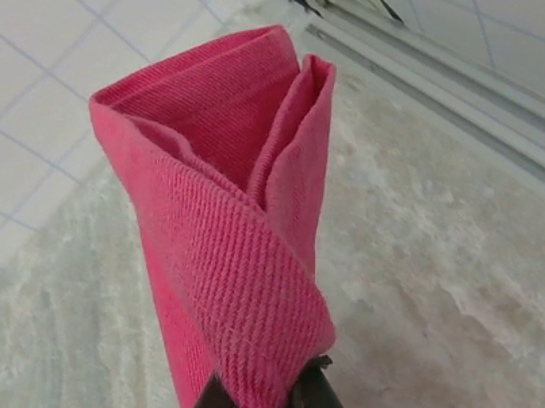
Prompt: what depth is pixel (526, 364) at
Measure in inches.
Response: I'd say 11in.

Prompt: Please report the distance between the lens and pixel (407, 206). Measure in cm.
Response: It's about 36cm away.

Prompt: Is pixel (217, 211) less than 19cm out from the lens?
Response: yes

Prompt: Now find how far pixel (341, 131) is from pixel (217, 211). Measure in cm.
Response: Estimated: 34cm.

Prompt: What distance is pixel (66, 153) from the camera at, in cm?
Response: 54cm.

